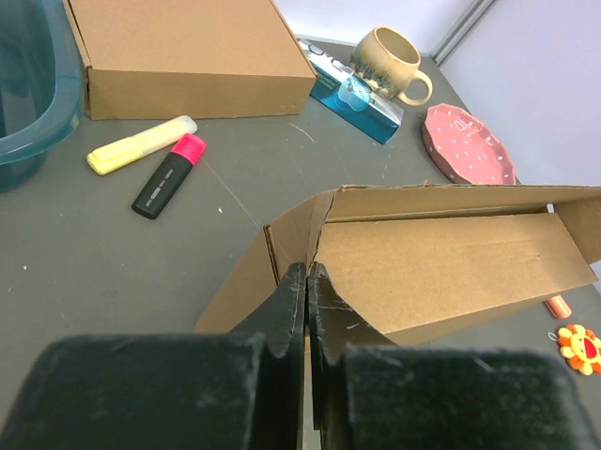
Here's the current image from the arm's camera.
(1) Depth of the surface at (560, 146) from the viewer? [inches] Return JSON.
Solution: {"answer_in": 26.3}
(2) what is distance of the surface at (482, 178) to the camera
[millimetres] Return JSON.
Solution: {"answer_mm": 617}
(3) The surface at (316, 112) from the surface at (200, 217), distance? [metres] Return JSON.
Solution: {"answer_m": 0.256}
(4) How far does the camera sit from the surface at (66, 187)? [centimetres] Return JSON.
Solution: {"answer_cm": 32.1}
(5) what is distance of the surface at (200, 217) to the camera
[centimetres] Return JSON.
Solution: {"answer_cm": 36.4}
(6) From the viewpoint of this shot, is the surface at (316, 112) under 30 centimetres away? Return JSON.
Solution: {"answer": false}
